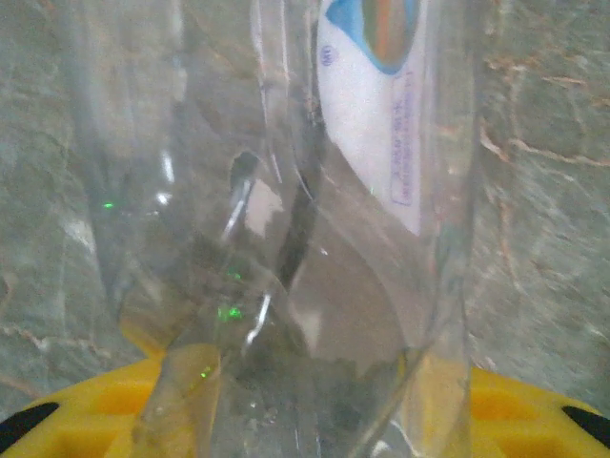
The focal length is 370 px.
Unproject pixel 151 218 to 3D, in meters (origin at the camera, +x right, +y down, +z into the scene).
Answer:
(-0.039, -0.002, 0.091)

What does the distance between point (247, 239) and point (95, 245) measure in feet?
0.123

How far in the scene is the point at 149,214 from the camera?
0.091 metres

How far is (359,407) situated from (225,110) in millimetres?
86

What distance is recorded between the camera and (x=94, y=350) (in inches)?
3.79

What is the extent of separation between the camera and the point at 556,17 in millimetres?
87

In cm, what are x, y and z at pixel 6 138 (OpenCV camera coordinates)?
(-7.1, -2.0, 8.6)

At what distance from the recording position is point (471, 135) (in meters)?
0.091

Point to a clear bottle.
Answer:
(285, 239)

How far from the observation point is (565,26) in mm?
87

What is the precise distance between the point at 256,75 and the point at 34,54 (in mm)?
50

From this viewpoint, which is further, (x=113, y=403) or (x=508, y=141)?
(x=508, y=141)

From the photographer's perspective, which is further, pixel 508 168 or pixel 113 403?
pixel 508 168

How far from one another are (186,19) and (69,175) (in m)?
0.046

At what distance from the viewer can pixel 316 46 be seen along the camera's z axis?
0.086 m

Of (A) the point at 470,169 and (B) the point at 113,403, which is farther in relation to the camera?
(A) the point at 470,169

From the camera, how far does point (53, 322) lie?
0.310ft

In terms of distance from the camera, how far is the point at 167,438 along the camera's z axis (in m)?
0.060
